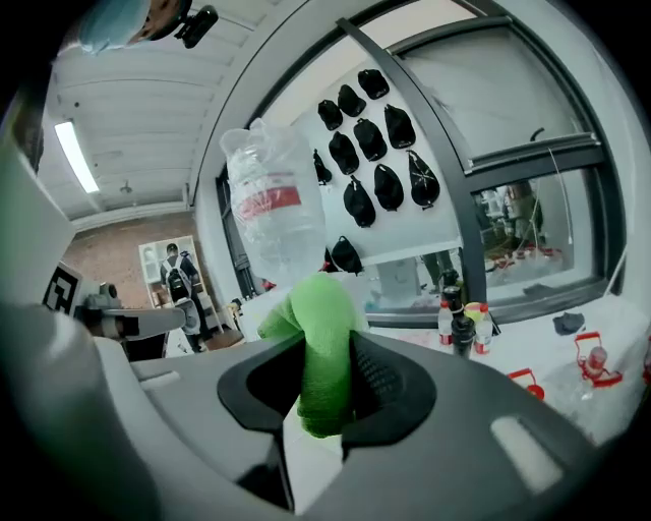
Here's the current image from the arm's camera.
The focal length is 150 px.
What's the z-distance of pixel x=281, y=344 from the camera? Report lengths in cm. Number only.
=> 7.8
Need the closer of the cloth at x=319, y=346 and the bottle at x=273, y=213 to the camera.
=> cloth
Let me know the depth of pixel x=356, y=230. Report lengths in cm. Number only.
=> 90.1
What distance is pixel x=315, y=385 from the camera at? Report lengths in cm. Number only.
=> 8.2
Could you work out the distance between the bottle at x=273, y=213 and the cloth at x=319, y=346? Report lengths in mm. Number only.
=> 340
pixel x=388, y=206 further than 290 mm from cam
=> Yep.
